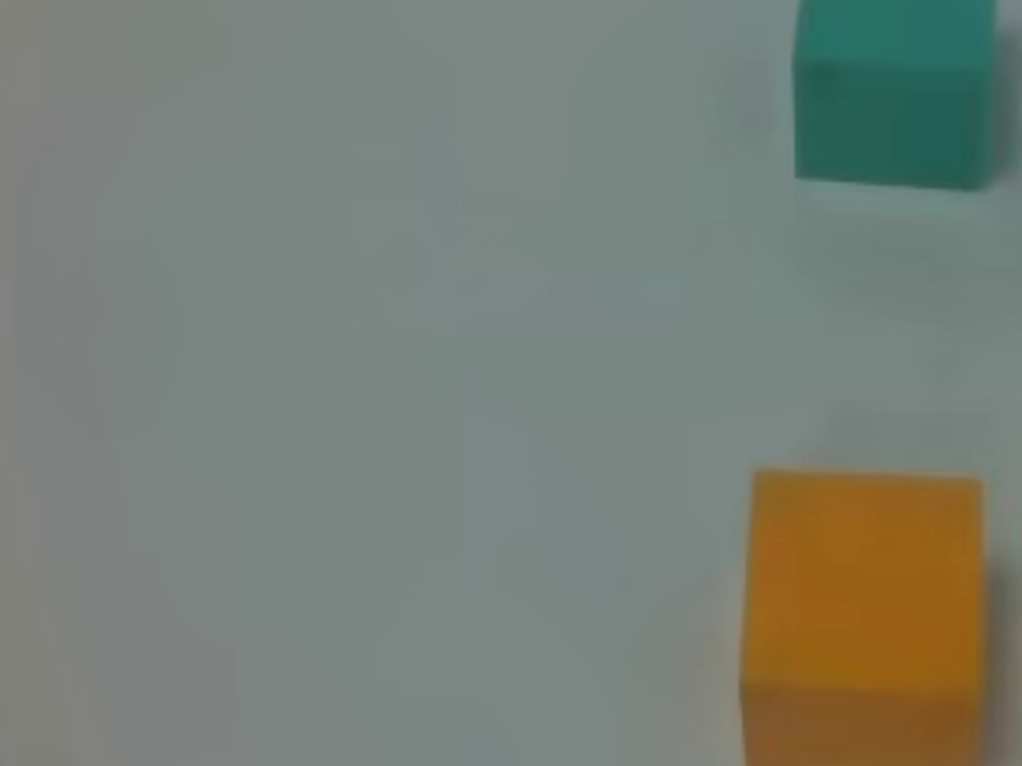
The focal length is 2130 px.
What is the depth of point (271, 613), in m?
0.40
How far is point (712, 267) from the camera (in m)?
0.45
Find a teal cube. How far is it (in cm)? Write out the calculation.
Pixel: (897, 5)
Edges: (795, 50), (991, 57)
Size in the image = sqrt((991 - 795)^2 + (57 - 50)^2) = 196 px
True size ≈ 3.9 cm
Distance from the camera = focal length * true size / size in the image = 2130 * 3.9 / 196 = 42.4 cm
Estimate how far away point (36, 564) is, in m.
0.41
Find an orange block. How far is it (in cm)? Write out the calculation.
Pixel: (866, 589)
Edges: (742, 623), (983, 632)
Size in the image = sqrt((983 - 742)^2 + (632 - 623)^2) = 241 px
True size ≈ 4.0 cm
Distance from the camera = focal length * true size / size in the image = 2130 * 4.0 / 241 = 35.4 cm
